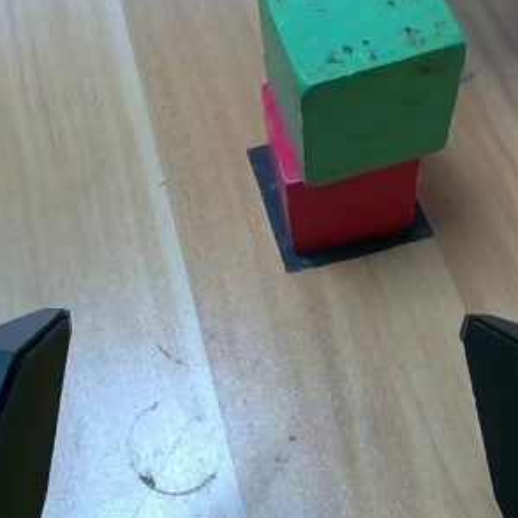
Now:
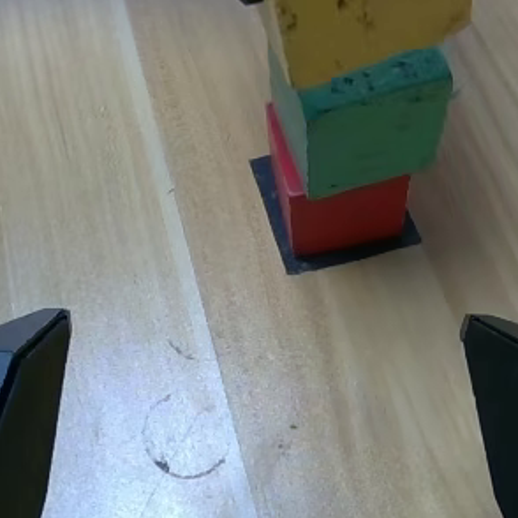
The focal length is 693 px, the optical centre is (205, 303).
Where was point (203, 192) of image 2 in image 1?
[197, 185]
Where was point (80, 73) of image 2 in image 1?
[69, 61]
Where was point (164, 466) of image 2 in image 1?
[150, 481]
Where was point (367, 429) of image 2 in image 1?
[373, 441]
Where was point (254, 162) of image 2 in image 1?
[252, 152]
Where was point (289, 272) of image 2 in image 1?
[289, 269]
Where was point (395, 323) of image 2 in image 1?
[405, 324]
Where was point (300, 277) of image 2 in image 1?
[300, 275]
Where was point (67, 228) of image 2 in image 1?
[52, 224]
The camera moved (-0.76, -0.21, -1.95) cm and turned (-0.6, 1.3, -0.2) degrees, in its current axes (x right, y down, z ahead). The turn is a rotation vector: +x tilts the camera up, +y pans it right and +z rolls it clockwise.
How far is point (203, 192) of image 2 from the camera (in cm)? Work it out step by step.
Same point in image 1: (197, 185)
Lens distortion: small
Without the rotation = (197, 185) rotated by (0.6, -1.3, 0.2) degrees = (182, 177)
Disparity in x = 182 - 203 = -21 px
Pixels from centre = 182 - 205 = -23 px
Depth = (focal length * move right - pixels from centre * move ahead) / disparity = (693 * (-0.76) - (-23) * (-1.95)) / (-21) = (-526.68 - 44.85) / (-21) = -571.53 / (-21) = 27.2 cm
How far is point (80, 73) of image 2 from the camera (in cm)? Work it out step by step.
Same point in image 1: (69, 61)
Lens distortion: small
Without the rotation = (69, 61) rotated by (0.6, -1.3, 0.2) degrees = (53, 51)
Disparity in x = 53 - 80 = -27 px
Pixels from centre = 53 - 205 = -152 px
Depth = (focal length * move right - pixels from centre * move ahead) / disparity = (693 * (-0.76) - (-152) * (-1.95)) / (-27) = (-526.68 - 296.4) / (-27) = -823.08 / (-27) = 30.5 cm
